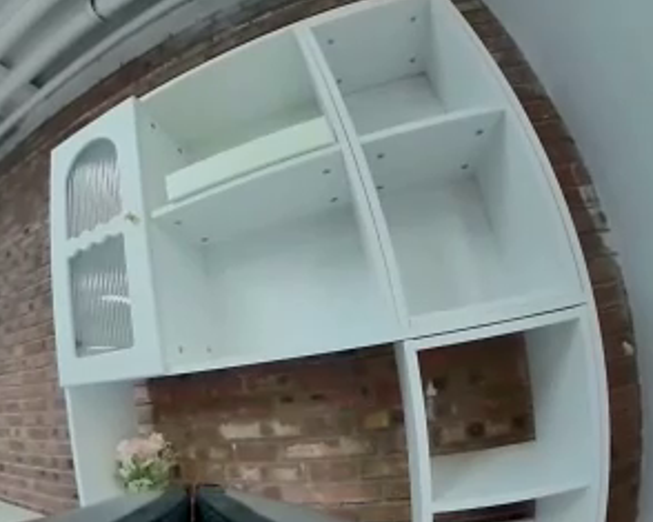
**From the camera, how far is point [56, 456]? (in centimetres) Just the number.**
83

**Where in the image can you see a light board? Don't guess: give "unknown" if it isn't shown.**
[254, 161]

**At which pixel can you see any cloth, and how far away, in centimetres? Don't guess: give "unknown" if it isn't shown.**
unknown

